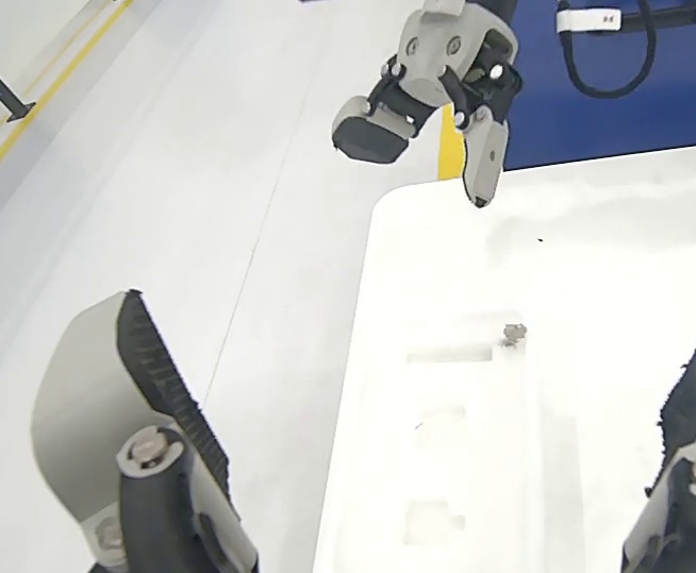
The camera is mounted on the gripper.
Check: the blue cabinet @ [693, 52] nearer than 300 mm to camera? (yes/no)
no

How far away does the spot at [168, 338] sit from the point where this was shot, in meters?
1.640 m

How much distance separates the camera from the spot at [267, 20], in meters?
2.852 m

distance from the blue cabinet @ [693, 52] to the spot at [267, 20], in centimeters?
266.4 cm

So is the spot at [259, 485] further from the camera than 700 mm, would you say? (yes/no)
yes

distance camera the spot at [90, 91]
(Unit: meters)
3.023 m

